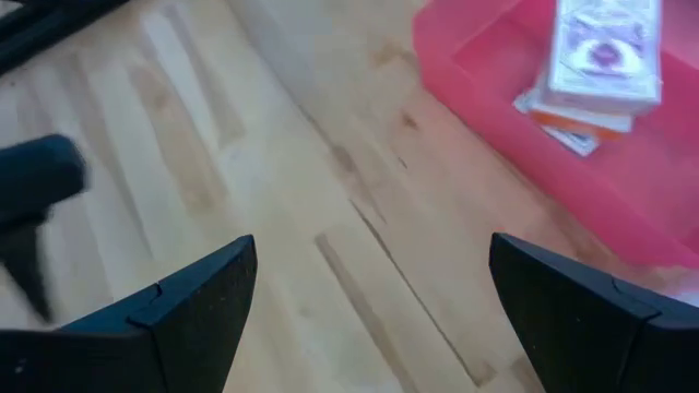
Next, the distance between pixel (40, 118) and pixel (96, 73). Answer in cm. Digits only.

8.0

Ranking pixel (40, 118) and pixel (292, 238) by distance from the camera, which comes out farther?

pixel (40, 118)

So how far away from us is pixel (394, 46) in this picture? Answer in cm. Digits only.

35.3

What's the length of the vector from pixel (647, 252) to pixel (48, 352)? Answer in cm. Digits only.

28.5

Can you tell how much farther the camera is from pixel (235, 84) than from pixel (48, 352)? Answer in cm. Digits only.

33.2

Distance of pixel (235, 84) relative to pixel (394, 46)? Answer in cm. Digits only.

16.9

